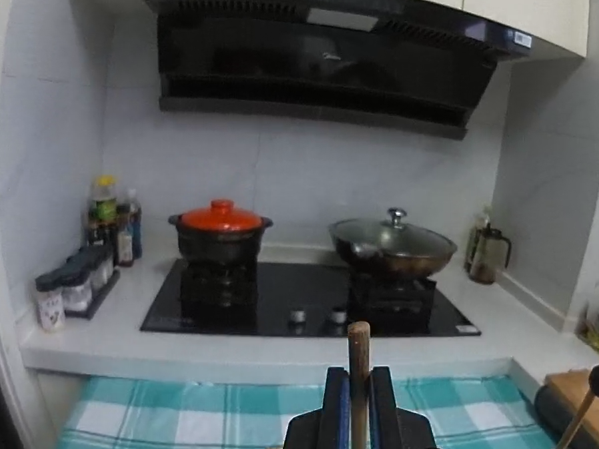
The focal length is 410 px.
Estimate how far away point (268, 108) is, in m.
1.046
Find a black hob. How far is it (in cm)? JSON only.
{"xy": [315, 300], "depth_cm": 99.2}
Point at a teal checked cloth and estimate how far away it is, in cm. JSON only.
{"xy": [129, 436], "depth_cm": 54.3}
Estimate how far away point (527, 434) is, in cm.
67.5
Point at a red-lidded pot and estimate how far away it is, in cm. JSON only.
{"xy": [222, 234], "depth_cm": 85.1}
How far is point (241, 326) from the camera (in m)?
0.817
